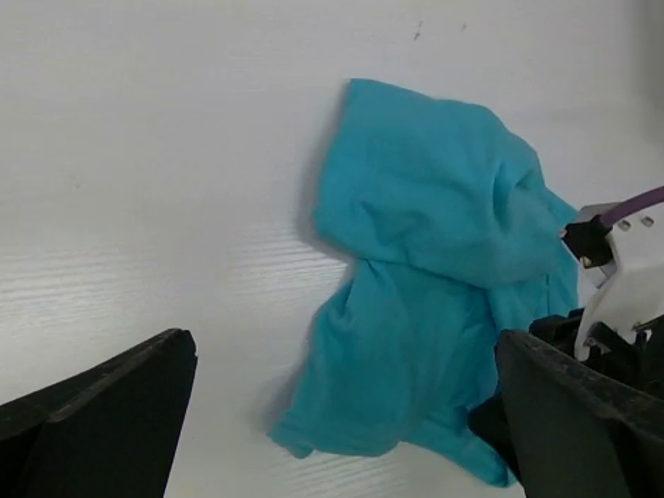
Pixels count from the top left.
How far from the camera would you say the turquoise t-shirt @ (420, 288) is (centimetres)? About 39.0 centimetres from the camera.
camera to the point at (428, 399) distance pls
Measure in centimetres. Approximately 37.6 centimetres.
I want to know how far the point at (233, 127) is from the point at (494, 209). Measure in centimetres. It's about 17.9 centimetres.
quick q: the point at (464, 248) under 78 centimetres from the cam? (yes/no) Yes.
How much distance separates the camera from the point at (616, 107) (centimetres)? Around 49.0 centimetres.
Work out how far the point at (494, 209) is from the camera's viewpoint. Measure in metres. The camera is 0.354 metres from the point at (494, 209).
